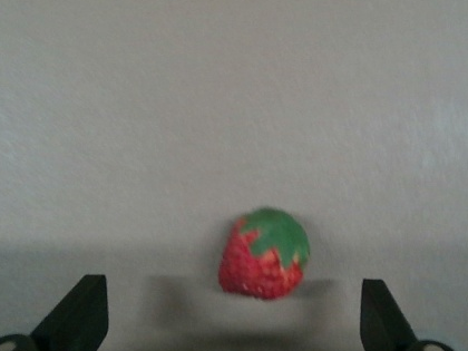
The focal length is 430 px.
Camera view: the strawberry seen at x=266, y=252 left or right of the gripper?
Right.
